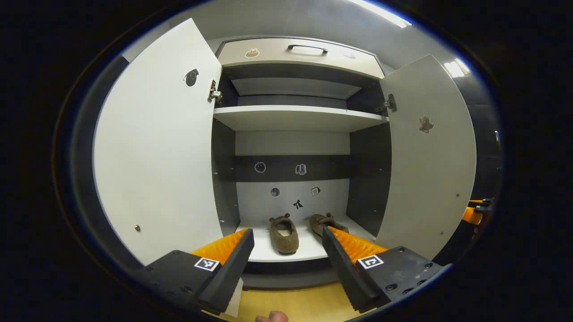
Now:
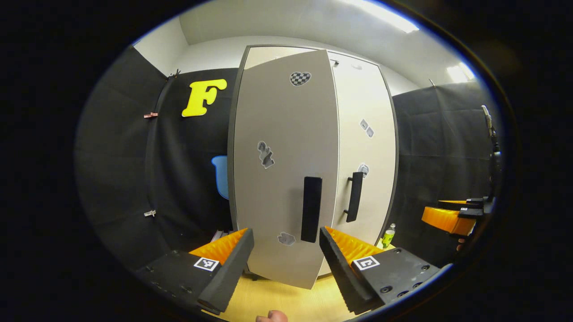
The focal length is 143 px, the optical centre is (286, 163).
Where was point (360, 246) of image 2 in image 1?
on the gripper
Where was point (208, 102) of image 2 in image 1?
hidden
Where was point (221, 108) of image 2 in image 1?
hidden
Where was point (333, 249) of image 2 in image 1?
on the gripper
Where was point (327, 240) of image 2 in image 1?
on the gripper
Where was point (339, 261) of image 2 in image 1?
on the gripper
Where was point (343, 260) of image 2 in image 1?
on the gripper
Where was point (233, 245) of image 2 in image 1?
on the gripper
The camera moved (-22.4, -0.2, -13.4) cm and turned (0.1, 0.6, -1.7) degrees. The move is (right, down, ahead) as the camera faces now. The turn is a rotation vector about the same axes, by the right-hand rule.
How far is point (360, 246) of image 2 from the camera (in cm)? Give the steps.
Same point in image 1: it moves with the camera, so can't triangulate
Depth by eye ≈ 8.7 cm
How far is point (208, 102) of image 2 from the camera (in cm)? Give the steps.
Same point in image 1: hidden, so can't triangulate
Depth by eye ≈ 74.9 cm
